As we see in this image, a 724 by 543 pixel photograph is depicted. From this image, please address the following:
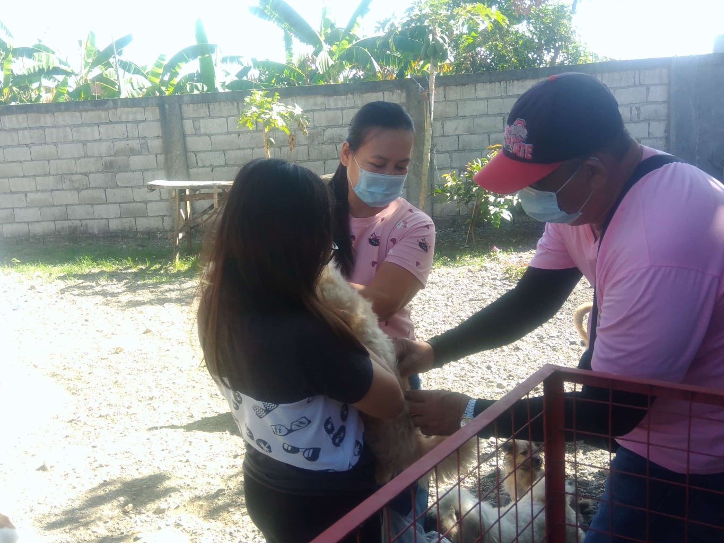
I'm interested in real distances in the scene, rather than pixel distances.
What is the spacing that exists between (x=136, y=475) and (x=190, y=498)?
0.42 m

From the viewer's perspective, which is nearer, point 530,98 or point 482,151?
point 530,98

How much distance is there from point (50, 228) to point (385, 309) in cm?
928

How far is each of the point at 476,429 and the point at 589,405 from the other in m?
0.41

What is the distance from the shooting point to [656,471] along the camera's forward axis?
1.66 m

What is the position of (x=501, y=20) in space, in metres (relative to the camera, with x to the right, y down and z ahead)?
(1.94, -3.50, 9.77)

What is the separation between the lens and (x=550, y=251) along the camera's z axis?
2.13 meters

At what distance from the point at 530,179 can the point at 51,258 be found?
9.05 meters

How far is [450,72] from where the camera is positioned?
1283 cm

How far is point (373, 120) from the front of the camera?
2382 millimetres

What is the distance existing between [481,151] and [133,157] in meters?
4.91

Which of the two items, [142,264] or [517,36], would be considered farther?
[517,36]

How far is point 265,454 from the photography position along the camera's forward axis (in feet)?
5.64

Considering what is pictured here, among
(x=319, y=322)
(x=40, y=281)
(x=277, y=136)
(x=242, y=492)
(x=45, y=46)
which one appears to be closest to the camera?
(x=319, y=322)

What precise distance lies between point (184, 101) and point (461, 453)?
8.80 meters

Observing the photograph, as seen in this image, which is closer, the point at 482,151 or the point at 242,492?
the point at 242,492

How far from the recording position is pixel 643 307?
1.44 m

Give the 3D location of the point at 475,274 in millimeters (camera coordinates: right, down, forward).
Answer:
(1212, 37, 7493)

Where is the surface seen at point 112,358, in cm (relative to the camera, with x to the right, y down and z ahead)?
(-202, 70, 557)

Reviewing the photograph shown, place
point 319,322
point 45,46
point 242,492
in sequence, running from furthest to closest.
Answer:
point 45,46 → point 242,492 → point 319,322

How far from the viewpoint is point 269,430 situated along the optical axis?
1.65m

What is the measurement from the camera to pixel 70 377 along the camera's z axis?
5142 millimetres

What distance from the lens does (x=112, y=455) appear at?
389 cm
